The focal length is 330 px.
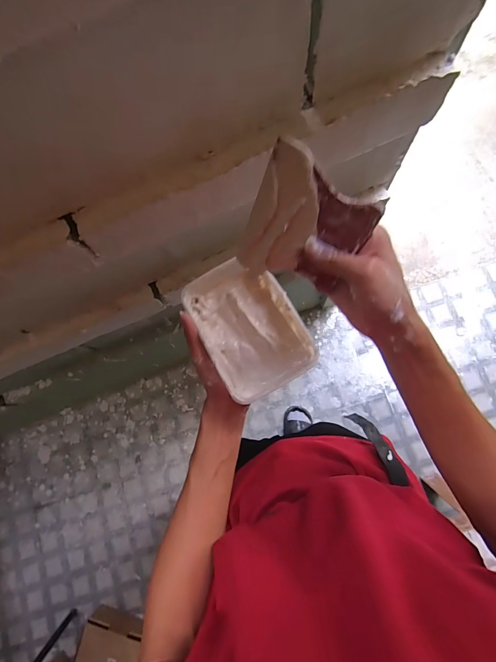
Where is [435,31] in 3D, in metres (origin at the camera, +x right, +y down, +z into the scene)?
(0.216, -0.345, 0.384)

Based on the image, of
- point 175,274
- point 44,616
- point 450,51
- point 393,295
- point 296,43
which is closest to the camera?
point 393,295

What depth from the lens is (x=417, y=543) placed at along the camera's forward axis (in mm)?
292

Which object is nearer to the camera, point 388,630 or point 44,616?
point 388,630

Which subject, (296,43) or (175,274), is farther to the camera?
(175,274)

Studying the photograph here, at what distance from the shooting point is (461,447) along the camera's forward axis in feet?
1.081

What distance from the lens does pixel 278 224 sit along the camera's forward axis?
12.14 inches

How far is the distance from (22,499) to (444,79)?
1.936 m

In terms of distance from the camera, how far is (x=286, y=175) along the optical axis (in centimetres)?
28.3

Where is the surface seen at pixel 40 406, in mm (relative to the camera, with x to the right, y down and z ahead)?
(-932, 337, 1499)

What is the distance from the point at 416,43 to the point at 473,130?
153.4 cm

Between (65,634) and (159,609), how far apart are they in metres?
1.512

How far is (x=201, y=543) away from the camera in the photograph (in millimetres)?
371

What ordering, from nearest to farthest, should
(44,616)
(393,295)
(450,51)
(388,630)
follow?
(388,630), (393,295), (450,51), (44,616)

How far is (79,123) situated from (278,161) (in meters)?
0.244

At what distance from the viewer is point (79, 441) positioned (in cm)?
152.8

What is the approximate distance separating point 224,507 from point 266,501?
5.6 centimetres

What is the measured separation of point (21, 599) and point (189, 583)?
1.608 meters

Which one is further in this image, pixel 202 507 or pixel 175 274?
pixel 175 274

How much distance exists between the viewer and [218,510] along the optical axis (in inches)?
15.40

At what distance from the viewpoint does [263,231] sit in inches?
12.57

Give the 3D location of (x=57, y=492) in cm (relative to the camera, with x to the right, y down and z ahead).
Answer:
(-84.0, 71.1, 147.1)

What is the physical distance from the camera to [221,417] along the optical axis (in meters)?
0.420
